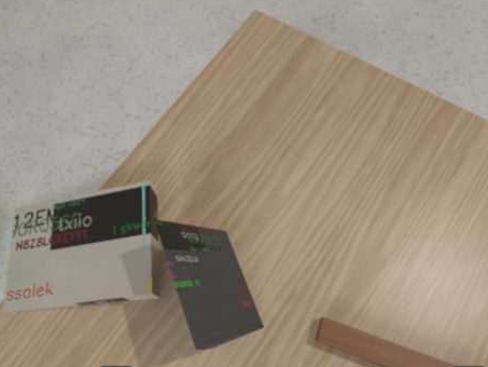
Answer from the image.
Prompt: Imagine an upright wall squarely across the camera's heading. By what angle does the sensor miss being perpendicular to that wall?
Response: Around 22 deg

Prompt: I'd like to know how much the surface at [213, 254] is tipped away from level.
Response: Around 63 deg

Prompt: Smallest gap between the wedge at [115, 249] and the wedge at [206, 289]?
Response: Around 13 mm

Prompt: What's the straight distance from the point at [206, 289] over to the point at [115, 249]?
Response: Around 78 mm

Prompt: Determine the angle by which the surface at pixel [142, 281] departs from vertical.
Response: Around 78 deg

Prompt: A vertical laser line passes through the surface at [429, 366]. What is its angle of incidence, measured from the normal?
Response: Around 0 deg

